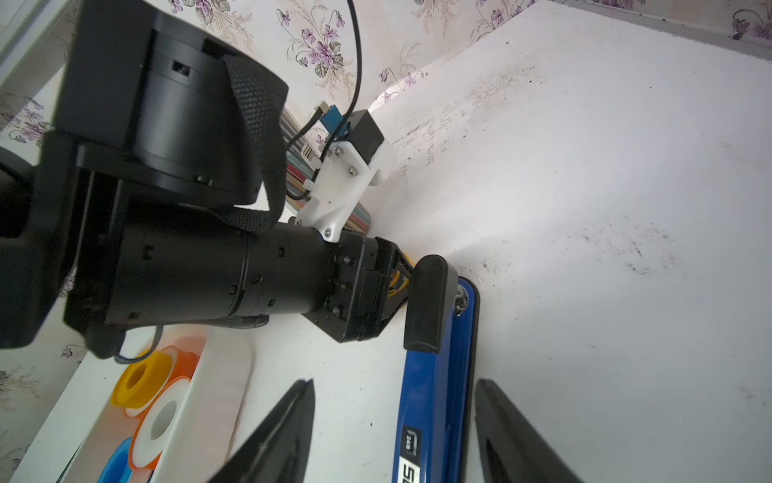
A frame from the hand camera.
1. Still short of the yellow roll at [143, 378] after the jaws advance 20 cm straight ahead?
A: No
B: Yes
A
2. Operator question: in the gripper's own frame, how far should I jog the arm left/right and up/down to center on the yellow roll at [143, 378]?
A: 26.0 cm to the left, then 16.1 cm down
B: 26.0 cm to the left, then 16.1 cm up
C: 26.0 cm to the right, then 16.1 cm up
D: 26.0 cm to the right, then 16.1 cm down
A
